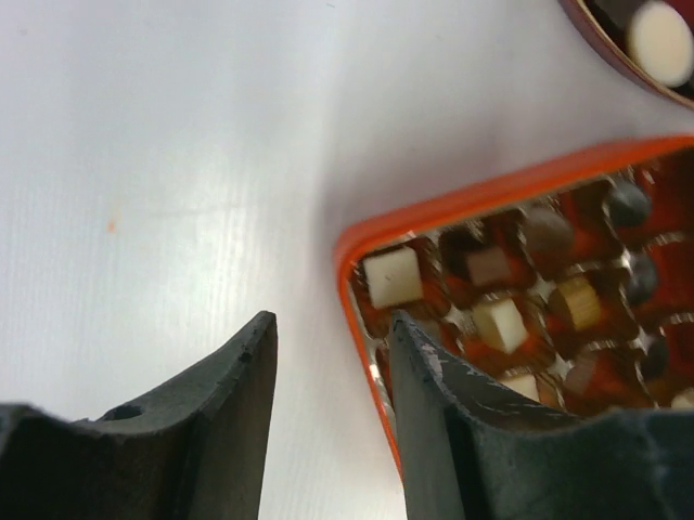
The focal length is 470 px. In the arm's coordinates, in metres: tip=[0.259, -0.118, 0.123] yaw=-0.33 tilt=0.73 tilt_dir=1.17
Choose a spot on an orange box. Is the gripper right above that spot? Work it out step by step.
Orange box: at (680, 167)
Going straight down, the gripper lands at: (322, 264)
Error right in the picture ≈ 0.165 m
Error up in the picture ≈ 0.049 m
Picture right, in the arm's axes = (cos(yaw), sin(yaw)) = (cos(-0.33), sin(-0.33)) = (0.946, -0.324)
Picture up, in the arm's axes = (-sin(yaw), cos(yaw)) = (0.324, 0.946)
Move = error right · picture right + error up · picture up = 0.165 · (0.946, -0.324) + 0.049 · (0.324, 0.946) = (0.172, -0.007) m
Goal = tip + move = (0.259, -0.118) + (0.172, -0.007) = (0.431, -0.125) m
Length of the move = √(0.172² + (-0.007)²) = 0.172 m
Lined up (within 0.02 m)? 0.172 ≥ 0.02, so no
